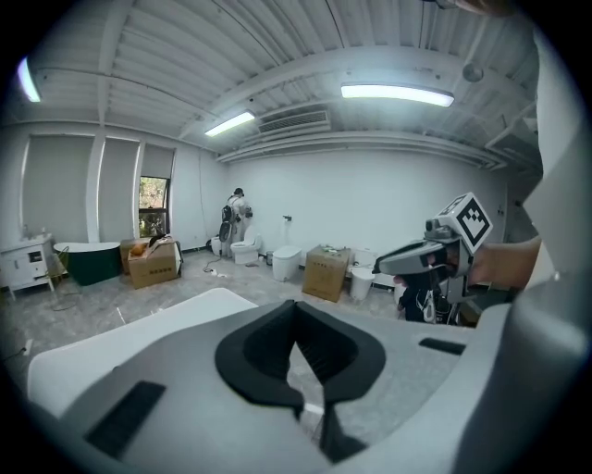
Q1. In three-dimensional space, how far apart are the spot at (261, 187) and the spot at (328, 111)? Roughly is fine.
A1. ~2.3 metres.

Q2. How far off is the spot at (328, 111) from whoever took this picture? Roughly is fine.
A2. ~1.8 metres.

Q3. What's the camera's distance to the spot at (261, 187)? Roughly is fine.
A3. ~3.5 metres.

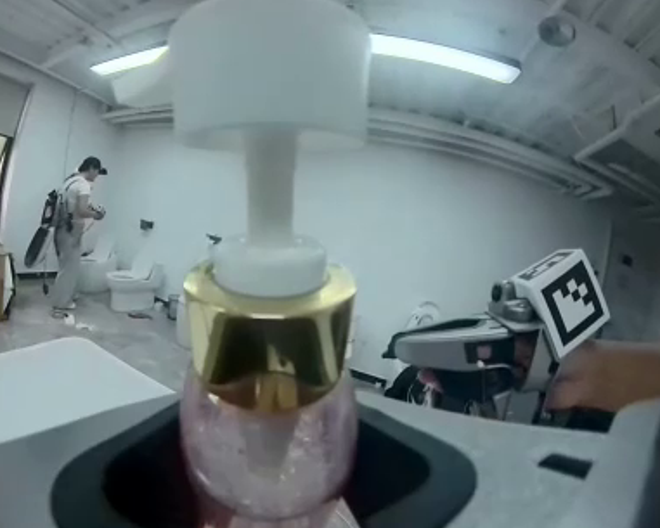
Q4. In three-dimensional space, how far apart are the spot at (395, 264) and the spot at (314, 218)? Roughly is fine.
A4. ~1.0 metres.

Q5. How far off is the spot at (77, 163) from whoever took this picture? Roughly is fine.
A5. ~2.6 metres.

Q6. What's the camera's distance to the spot at (120, 322)? Roughly is fine.
A6. ~2.2 metres.

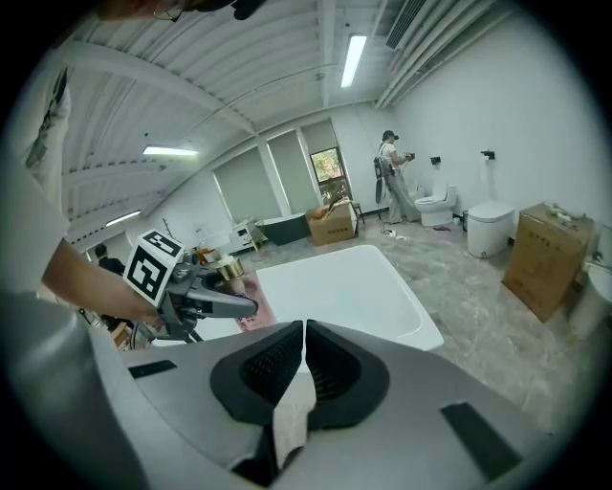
Q7. In three-dimensional space, how far apart are the spot at (385, 122) and the spot at (330, 297)? Roughly is fine.
A7. ~4.4 metres.

Q8. How far off is the spot at (355, 151) from whoever took this picture? Roughly is fine.
A8. ~3.2 metres.

Q9. What's the camera's distance to the spot at (354, 323)? Roughly is fine.
A9. ~0.8 metres.

